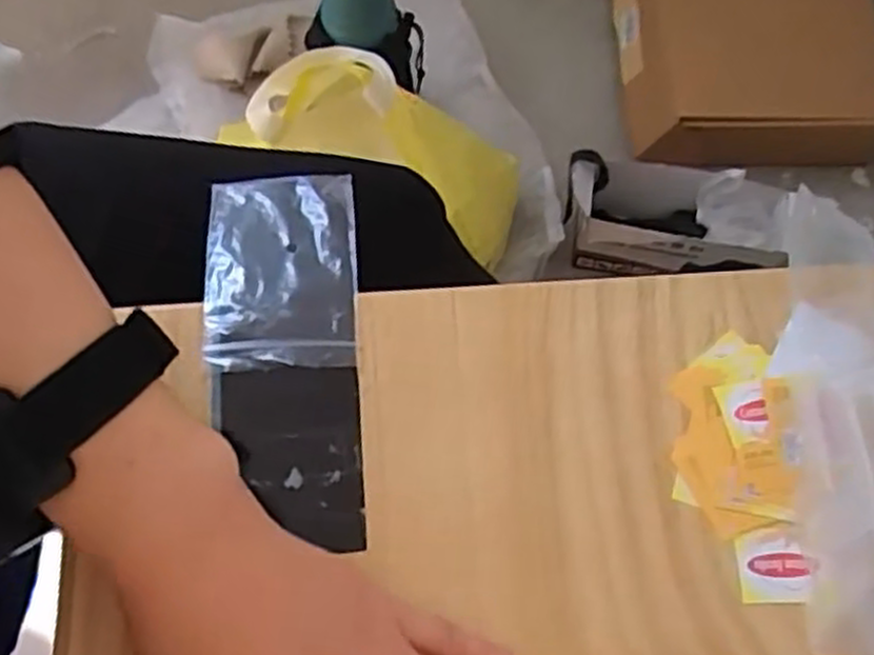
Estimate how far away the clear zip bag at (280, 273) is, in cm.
38.3
